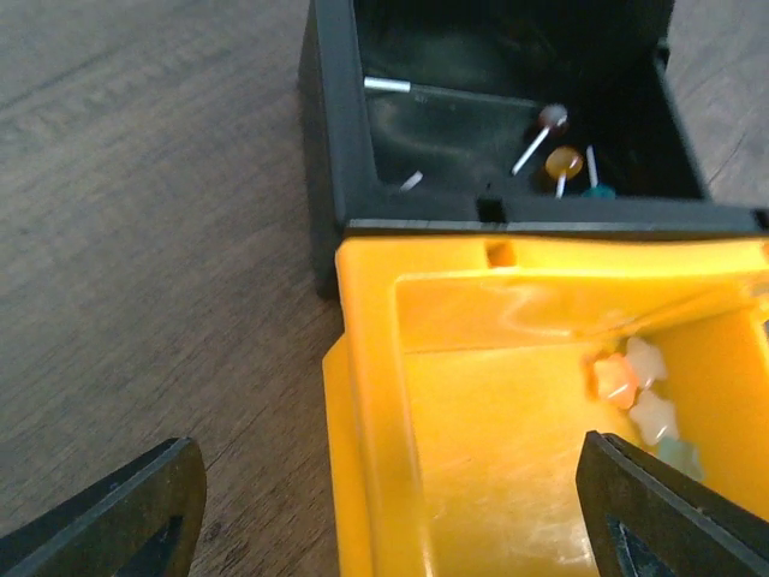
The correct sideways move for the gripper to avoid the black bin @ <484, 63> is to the left.
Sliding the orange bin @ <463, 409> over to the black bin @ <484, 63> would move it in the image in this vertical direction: up.
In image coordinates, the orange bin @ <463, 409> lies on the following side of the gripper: right.
